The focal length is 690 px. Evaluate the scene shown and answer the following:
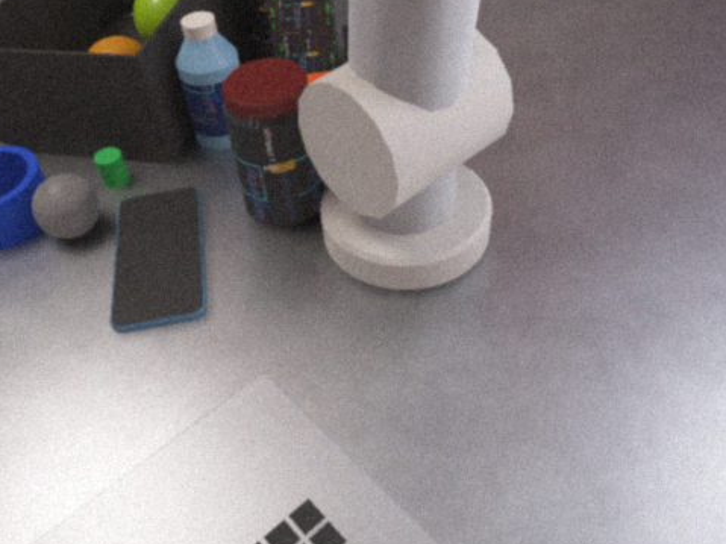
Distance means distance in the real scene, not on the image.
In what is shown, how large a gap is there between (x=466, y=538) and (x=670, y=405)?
0.17 meters

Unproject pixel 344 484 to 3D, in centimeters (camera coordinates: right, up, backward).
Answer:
(-1.2, -13.0, -43.1)

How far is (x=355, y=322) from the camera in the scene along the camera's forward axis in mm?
531

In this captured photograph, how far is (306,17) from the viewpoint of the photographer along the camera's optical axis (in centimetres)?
71.2

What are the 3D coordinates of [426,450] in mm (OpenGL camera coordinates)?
(41, -116, -457)

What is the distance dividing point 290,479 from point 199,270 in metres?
0.20

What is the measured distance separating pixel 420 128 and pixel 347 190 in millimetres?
83

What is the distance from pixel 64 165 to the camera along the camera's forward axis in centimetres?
68.4

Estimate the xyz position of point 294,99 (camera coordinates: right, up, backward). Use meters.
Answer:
(-0.052, 0.131, -0.519)

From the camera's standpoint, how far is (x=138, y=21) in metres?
0.77

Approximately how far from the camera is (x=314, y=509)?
1.378ft

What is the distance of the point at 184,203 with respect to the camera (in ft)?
2.04

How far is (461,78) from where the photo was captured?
45.5 centimetres

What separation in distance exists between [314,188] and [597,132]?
0.28 meters

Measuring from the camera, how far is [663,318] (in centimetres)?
52.0

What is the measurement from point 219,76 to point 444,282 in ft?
0.94

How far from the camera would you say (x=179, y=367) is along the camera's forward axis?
51.0 cm
